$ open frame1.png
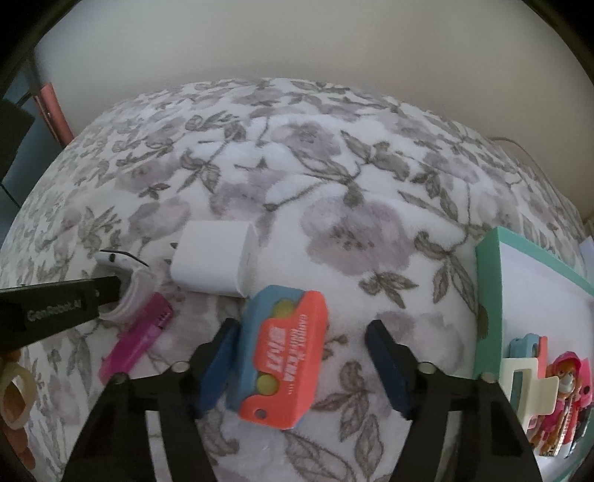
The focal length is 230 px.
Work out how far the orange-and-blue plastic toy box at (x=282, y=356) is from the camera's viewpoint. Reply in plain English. I'd say 3.6 inches.
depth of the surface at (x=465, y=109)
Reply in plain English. 9.4 inches or so.
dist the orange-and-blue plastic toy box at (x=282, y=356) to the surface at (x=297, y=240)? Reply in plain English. Just about 3.0 inches.
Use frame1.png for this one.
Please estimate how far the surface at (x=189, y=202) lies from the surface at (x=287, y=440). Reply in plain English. It's about 7.1 inches.
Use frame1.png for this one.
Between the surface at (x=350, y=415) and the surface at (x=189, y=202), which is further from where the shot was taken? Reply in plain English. The surface at (x=189, y=202) is the more distant one.
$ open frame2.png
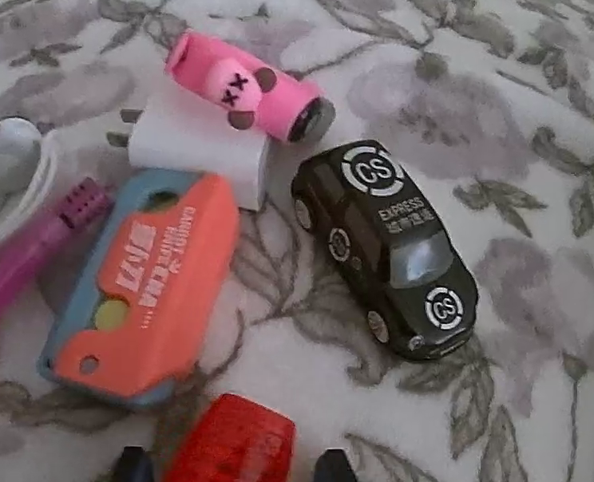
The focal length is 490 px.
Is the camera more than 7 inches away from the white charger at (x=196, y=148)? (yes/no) No
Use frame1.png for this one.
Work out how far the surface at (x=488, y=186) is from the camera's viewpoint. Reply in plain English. It's roughly 6.9 inches from the lens.
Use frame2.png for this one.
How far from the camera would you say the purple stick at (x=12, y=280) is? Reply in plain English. I'd estimate 4.9 inches.
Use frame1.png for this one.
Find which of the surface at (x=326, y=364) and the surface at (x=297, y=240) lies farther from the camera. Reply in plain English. It would be the surface at (x=297, y=240).
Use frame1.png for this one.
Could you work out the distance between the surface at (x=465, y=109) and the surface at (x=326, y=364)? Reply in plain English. roughly 16.4 inches
